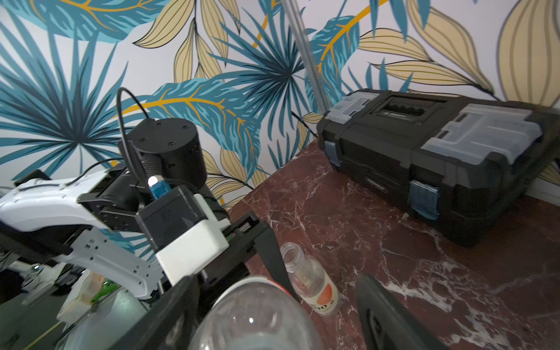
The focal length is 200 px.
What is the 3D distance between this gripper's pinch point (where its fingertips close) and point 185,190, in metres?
0.072

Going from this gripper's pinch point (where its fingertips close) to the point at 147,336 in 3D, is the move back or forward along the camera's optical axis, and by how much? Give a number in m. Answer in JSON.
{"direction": "back", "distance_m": 0.033}

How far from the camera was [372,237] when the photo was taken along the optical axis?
46.5 centimetres

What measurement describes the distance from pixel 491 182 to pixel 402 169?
0.114m

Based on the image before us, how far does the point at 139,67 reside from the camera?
0.561m

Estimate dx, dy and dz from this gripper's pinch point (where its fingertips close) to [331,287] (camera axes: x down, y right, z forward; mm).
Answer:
(150, 104, 271)

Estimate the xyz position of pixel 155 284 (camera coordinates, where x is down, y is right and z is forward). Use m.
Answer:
(0.258, -0.294, 0.482)

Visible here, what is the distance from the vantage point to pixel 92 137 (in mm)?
583

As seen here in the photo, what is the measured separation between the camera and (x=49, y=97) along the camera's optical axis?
1.685 feet

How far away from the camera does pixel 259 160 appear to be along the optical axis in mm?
847

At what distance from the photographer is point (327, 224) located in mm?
545

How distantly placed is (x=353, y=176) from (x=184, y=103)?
0.574 metres

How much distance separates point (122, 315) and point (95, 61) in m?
0.737

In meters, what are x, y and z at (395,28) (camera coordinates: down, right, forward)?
(-0.306, 0.274, 0.447)

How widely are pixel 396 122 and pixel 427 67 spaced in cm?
14.7

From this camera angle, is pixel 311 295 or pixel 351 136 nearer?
pixel 311 295

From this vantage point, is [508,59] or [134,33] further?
[134,33]

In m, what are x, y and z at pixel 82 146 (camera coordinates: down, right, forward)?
(-0.071, -0.569, 0.582)

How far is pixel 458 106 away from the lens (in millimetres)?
370

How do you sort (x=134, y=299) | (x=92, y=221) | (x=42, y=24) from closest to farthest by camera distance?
(x=92, y=221) < (x=42, y=24) < (x=134, y=299)

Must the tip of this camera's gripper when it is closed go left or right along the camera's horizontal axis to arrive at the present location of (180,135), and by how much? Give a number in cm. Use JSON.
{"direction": "left", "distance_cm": 9.6}

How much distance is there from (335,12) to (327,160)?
41.5 centimetres

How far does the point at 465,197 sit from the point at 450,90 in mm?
260

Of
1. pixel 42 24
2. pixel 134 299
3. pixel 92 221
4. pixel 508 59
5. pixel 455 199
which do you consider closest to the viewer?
pixel 92 221

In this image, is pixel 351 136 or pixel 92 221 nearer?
pixel 92 221

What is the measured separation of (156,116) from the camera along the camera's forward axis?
0.628m

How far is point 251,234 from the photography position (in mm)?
182
